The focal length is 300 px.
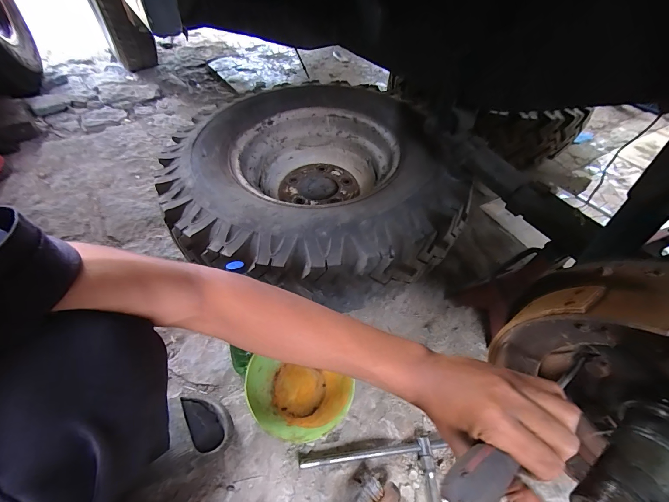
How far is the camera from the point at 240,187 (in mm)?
659

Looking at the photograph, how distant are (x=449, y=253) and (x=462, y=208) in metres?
0.186

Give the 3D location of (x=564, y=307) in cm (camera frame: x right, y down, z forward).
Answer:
(17.5, 4.3, 22.7)

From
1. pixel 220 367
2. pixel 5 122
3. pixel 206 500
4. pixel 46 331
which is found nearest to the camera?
pixel 46 331

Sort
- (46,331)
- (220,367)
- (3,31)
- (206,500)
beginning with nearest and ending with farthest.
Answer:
(46,331) → (206,500) → (220,367) → (3,31)

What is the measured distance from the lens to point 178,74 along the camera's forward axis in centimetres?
139.6

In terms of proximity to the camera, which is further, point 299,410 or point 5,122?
point 5,122

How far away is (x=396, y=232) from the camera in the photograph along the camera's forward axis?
56.2 cm

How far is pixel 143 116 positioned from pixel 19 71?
0.375 metres

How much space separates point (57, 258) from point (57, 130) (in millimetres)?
1160

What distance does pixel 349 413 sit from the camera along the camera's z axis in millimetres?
574

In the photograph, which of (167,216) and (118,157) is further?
(118,157)

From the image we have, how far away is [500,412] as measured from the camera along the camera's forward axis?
212 millimetres

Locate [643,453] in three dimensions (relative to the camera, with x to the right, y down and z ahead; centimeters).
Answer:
(21.5, 14.1, 20.8)

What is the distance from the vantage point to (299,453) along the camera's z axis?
0.523 meters

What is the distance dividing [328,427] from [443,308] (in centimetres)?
37.3

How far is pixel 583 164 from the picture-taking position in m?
1.082

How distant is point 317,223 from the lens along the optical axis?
56.6cm

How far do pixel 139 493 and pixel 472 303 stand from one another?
2.326ft

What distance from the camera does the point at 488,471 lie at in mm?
202

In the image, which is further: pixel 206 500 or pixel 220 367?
pixel 220 367

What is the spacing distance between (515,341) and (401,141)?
614 millimetres

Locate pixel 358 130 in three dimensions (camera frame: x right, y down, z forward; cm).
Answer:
(7.1, -34.9, 86.3)
